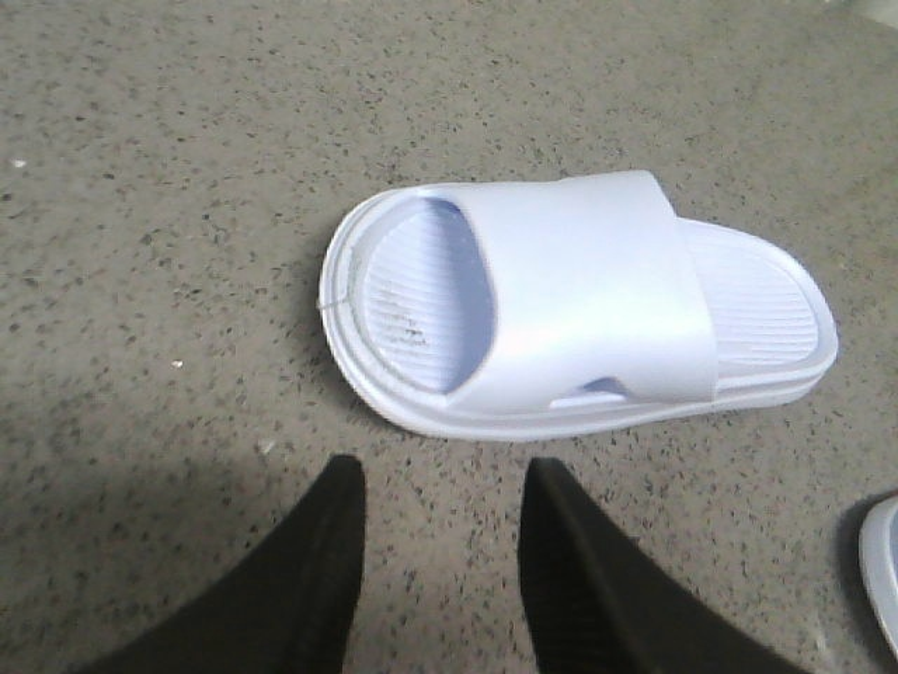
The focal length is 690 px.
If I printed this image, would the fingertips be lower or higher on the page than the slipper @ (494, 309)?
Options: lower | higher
lower
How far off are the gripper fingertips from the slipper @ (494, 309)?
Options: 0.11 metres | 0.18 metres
0.11 metres
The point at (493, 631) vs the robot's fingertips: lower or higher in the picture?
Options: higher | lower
lower
